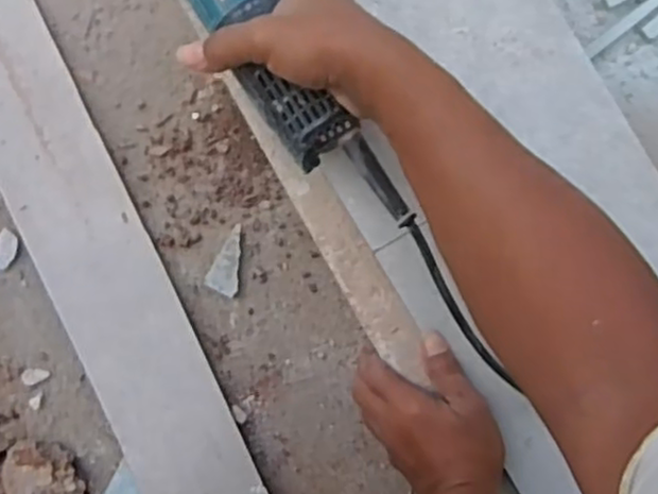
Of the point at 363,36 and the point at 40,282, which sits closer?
the point at 363,36

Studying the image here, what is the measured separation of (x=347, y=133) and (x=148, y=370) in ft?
0.943

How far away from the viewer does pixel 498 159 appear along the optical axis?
357mm

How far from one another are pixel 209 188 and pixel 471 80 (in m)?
0.247

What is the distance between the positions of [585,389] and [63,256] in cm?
45.7

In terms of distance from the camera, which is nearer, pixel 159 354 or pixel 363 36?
pixel 363 36

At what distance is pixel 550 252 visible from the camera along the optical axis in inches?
12.99

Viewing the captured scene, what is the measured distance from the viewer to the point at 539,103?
524mm

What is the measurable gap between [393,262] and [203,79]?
0.820 feet

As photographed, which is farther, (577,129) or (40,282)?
(40,282)

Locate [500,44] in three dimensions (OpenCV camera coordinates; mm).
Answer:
(125, -147, 525)

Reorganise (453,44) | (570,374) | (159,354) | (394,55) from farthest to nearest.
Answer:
1. (159,354)
2. (453,44)
3. (394,55)
4. (570,374)

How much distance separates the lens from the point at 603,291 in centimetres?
31.4

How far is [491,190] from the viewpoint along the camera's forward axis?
354 millimetres

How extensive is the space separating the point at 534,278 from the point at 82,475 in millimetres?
463

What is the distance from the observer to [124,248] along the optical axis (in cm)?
62.1

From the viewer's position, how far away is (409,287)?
52.5cm

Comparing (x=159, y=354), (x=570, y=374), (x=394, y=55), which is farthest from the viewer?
(x=159, y=354)

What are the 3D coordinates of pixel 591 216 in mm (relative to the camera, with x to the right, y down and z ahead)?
(124, -14, 338)

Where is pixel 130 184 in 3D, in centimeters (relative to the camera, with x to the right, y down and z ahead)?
(-17.3, -5.4, 63.8)

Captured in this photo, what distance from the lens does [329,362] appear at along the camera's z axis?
0.634 m

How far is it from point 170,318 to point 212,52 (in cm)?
25.7

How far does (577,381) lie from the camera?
312mm
